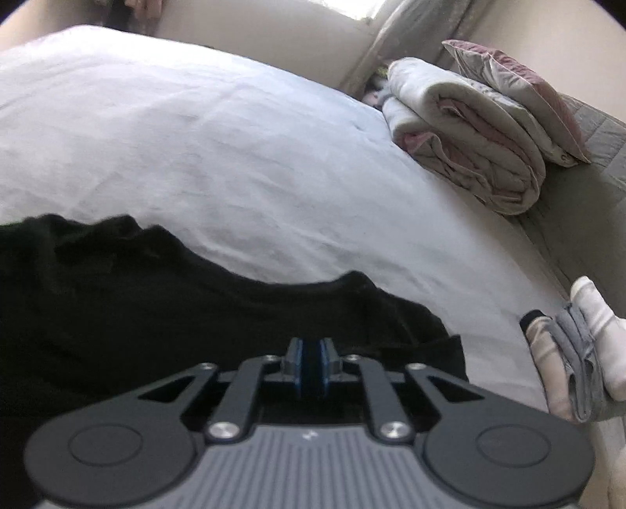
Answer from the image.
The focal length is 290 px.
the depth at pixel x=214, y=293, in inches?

6.4 in

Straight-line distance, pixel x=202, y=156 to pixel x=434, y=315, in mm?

272 mm

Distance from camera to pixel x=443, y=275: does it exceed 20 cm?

yes

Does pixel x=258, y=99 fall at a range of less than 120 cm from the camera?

yes

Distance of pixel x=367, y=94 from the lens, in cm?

155.8 cm

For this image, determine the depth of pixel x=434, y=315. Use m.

0.249 m

